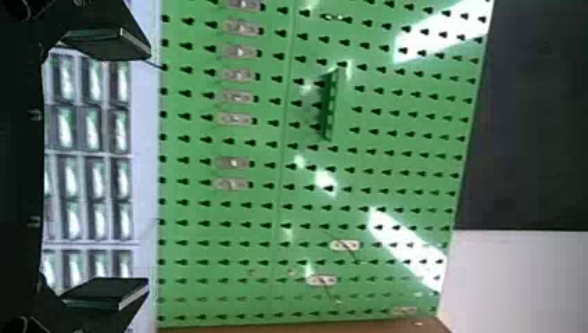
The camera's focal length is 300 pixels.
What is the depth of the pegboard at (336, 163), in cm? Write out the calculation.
True size ≈ 75.9 cm
Edges: (161, 163), (462, 163)
Apparent size = 462 - 161 = 301 px
Depth = focal length * true size / apparent size = 300 * 75.9 / 301 = 75.6 cm
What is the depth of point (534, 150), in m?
0.914
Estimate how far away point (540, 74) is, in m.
0.866
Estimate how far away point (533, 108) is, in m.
0.884
